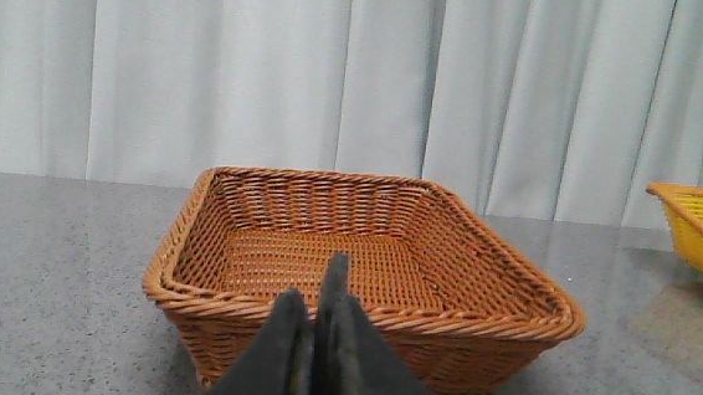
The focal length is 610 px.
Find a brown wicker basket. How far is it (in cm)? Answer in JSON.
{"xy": [458, 266], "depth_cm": 47.9}
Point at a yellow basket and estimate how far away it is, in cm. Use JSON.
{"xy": [696, 235], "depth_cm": 58.2}
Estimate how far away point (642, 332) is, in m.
0.48
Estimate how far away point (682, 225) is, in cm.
60.5
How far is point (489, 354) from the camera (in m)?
0.33
